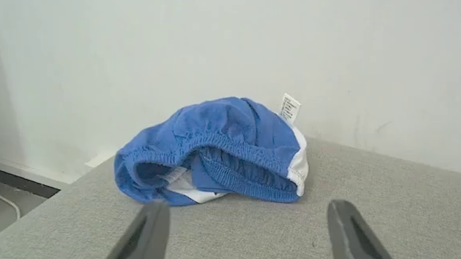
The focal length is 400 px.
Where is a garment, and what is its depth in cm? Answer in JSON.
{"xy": [212, 150], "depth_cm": 34.7}
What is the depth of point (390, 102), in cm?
59.1
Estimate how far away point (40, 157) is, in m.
0.954
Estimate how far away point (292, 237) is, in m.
0.324
